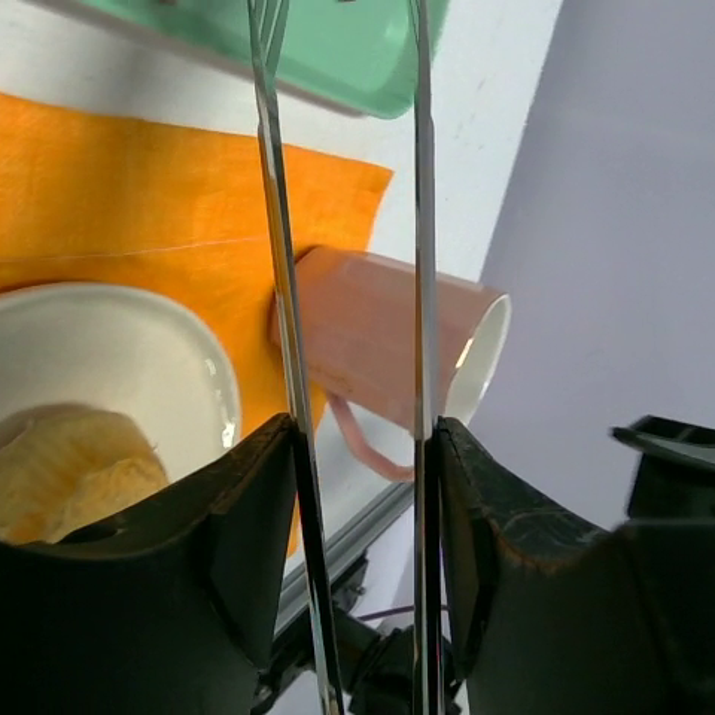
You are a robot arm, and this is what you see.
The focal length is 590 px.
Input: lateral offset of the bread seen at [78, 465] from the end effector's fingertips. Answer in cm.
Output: left by 9.1
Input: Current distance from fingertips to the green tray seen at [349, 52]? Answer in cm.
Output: 22.2
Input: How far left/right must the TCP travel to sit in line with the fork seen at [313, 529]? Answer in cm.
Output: left by 1.2
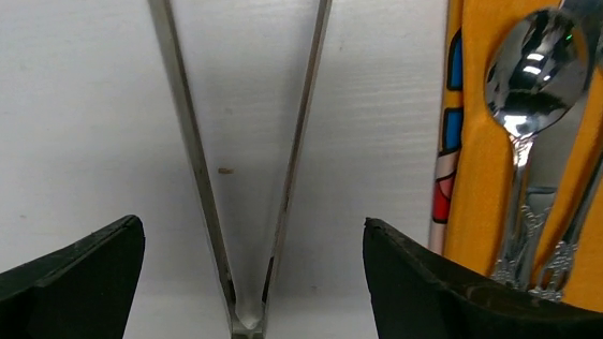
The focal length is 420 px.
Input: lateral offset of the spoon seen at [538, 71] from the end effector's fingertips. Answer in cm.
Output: right by 10.9
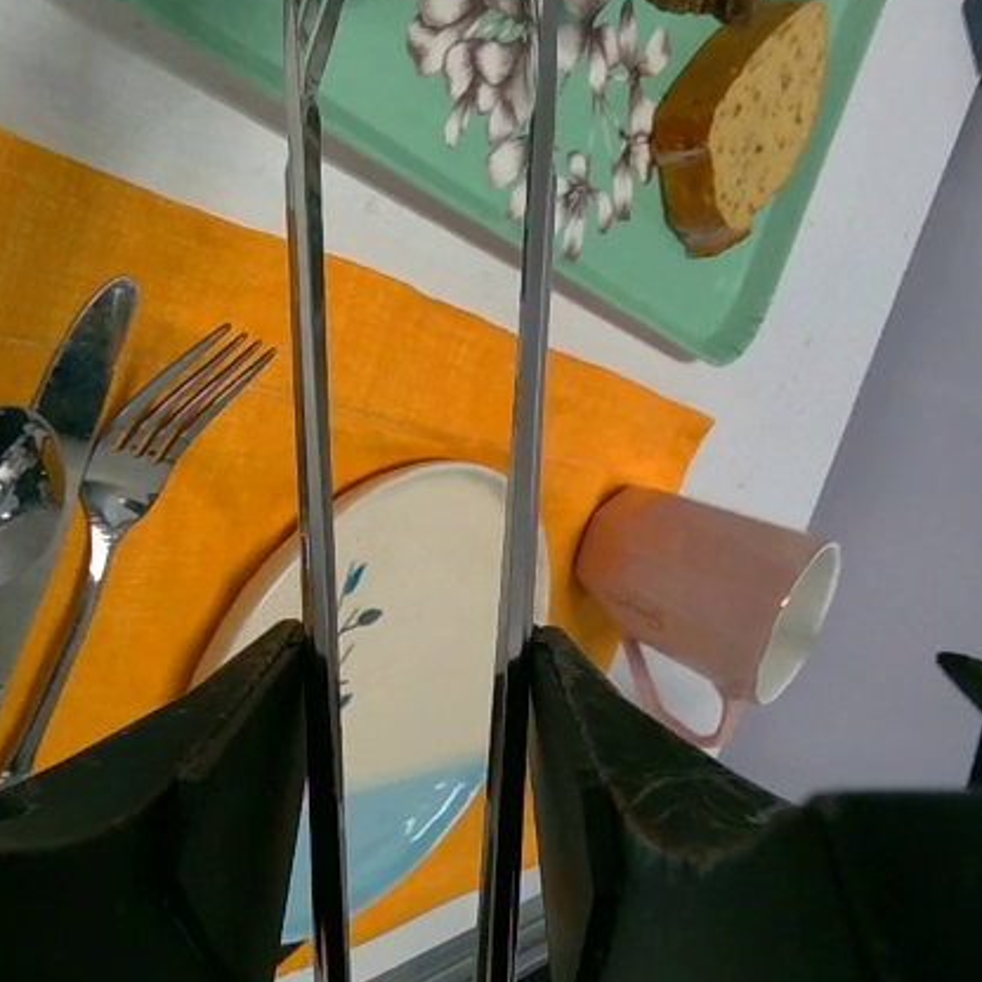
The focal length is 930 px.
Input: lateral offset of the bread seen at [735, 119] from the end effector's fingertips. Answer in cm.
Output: right by 12.5
